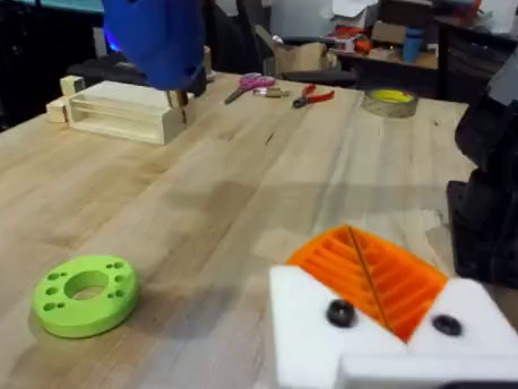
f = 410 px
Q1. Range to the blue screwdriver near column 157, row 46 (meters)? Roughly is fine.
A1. 0.20

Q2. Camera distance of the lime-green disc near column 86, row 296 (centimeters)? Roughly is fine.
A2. 37

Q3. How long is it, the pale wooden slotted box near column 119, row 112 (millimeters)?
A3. 199

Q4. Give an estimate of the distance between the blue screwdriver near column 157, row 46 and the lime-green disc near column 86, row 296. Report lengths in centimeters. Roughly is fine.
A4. 26

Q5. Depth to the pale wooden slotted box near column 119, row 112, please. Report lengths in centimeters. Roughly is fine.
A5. 68

